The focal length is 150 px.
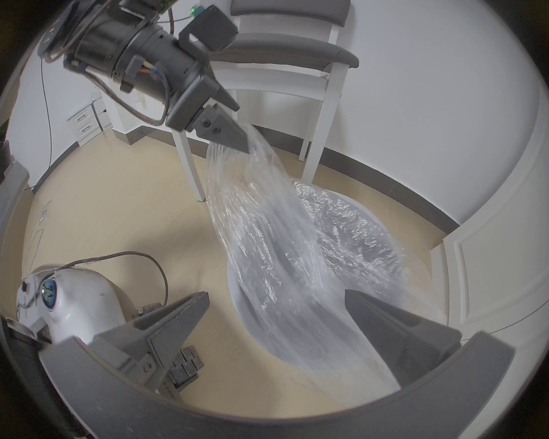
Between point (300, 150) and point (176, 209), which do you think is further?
point (300, 150)

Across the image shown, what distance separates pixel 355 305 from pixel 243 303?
95mm

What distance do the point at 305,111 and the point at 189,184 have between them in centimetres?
57.4

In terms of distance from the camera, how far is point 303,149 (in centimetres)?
63.8

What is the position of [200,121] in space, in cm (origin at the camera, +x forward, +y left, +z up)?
(9.3, 5.7, 7.6)

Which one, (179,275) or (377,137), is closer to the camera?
(179,275)

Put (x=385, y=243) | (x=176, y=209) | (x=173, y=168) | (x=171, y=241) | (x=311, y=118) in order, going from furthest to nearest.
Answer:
(x=173, y=168) → (x=311, y=118) → (x=176, y=209) → (x=171, y=241) → (x=385, y=243)

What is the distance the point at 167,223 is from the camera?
1.399 ft

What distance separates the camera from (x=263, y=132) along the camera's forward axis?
701 millimetres

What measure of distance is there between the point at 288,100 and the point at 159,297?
0.842m

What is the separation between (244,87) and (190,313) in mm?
312

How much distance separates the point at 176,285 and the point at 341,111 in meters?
0.825

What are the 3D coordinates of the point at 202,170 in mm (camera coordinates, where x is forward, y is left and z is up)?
(597, 322, 222)

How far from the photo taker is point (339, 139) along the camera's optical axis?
0.574 meters

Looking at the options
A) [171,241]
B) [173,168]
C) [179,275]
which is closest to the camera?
[179,275]

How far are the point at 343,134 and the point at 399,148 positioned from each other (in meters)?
0.246

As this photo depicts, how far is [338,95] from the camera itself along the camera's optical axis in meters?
0.182

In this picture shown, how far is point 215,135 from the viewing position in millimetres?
109

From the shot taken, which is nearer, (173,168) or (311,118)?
(311,118)

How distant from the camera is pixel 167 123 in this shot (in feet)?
0.285

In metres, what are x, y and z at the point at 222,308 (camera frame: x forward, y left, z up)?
(0.311, 0.125, -0.210)

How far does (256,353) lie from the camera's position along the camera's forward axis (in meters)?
0.260

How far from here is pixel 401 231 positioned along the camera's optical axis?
0.499 metres
